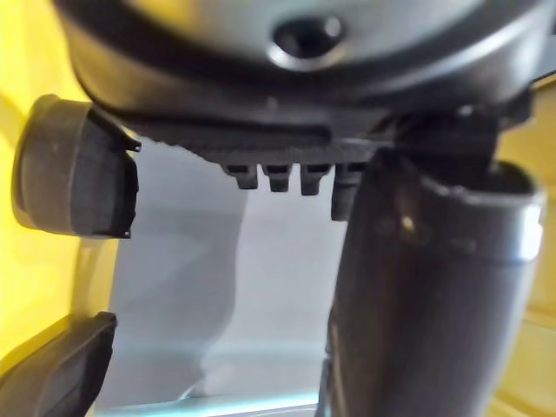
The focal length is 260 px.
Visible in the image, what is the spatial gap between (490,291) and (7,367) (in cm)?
35.1

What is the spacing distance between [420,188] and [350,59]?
0.082ft

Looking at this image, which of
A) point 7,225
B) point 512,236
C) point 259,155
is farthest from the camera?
point 7,225

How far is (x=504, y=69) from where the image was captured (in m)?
0.043

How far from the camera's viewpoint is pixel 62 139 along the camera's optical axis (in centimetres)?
22.1

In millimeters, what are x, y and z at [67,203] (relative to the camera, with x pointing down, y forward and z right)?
(-20, 221, -191)

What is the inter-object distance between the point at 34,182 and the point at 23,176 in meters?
0.010

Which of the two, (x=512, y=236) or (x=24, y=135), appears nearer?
(x=512, y=236)

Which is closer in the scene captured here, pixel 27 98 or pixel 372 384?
pixel 372 384

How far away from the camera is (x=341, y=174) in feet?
0.367

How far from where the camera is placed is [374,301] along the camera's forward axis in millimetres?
56

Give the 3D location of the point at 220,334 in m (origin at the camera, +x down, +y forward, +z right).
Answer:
(0.257, 0.624, -0.168)

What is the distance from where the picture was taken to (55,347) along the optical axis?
0.893 feet

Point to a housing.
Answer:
(73, 169)

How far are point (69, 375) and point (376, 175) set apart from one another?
373 millimetres

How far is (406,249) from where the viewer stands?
1.94 inches

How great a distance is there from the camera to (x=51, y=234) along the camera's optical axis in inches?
11.14

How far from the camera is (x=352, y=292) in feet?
0.202
